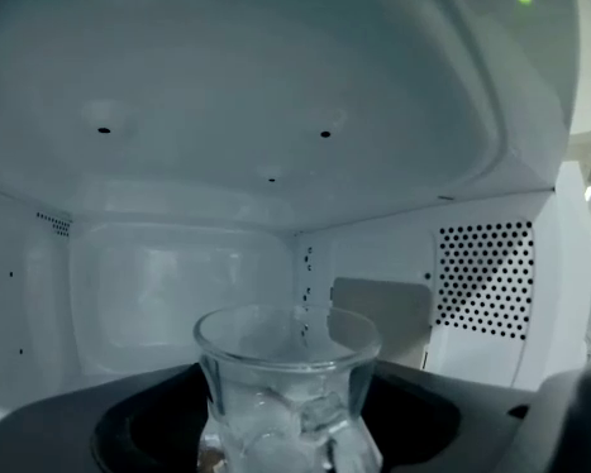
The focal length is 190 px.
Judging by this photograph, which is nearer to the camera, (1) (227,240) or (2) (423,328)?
(2) (423,328)

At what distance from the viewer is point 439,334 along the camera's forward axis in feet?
0.333

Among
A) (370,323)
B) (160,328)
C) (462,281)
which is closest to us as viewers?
(462,281)

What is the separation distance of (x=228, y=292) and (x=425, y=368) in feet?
0.719

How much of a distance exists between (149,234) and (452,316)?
11.18 inches

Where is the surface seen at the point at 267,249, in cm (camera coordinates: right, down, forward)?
(-3.8, 1.8, 25.8)

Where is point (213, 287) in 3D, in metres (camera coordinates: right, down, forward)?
(-0.101, 0.061, 0.215)

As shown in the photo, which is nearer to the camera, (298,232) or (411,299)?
(411,299)

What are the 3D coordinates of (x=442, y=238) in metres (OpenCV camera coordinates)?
(0.099, -0.002, 0.113)

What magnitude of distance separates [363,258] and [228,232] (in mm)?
160

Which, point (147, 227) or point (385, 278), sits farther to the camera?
point (147, 227)

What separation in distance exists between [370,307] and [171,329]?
0.714 feet

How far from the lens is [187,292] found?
0.198 meters

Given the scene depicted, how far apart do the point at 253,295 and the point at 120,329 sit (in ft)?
0.553

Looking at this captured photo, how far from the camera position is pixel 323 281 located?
21.8 cm

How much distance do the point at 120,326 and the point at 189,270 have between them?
0.343ft

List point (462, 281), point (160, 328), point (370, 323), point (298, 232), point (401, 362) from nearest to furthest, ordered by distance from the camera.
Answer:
point (462, 281)
point (401, 362)
point (370, 323)
point (160, 328)
point (298, 232)

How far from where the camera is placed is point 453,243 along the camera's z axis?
0.348ft

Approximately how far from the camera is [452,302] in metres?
0.100

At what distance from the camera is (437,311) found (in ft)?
0.351

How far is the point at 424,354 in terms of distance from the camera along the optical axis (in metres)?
0.106

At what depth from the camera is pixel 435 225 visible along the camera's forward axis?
0.118 metres

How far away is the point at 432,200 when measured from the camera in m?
0.117
